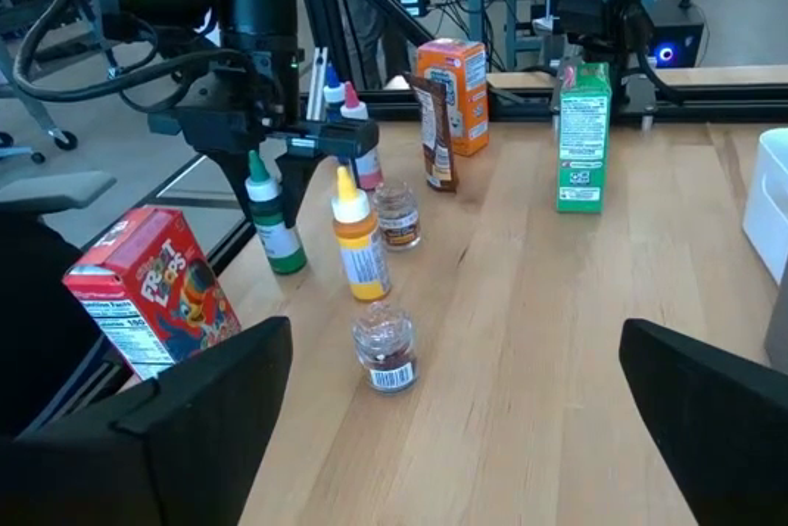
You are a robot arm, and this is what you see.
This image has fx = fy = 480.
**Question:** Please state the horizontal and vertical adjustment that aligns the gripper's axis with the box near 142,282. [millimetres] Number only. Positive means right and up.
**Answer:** [-180, -62]

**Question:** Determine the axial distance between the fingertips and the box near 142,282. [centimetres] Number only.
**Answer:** 17.3

